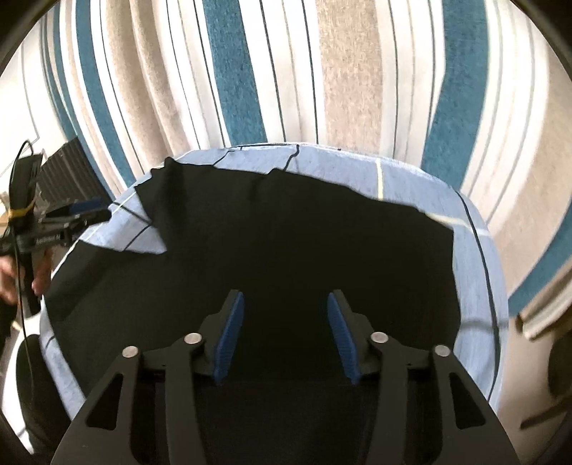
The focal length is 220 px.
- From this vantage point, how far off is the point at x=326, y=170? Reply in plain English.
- The point at x=326, y=170 is at a depth of 12.7 in.
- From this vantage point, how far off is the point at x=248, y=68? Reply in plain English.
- The point at x=248, y=68 is at a depth of 12.8 in.
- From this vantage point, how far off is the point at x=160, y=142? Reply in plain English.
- The point at x=160, y=142 is at a depth of 22.7 in.
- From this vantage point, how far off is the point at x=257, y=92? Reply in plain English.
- The point at x=257, y=92 is at a depth of 14.3 in.
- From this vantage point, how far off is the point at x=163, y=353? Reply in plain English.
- The point at x=163, y=353 is at a depth of 2.6 in.
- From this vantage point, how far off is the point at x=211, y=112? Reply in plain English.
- The point at x=211, y=112 is at a depth of 18.2 in.
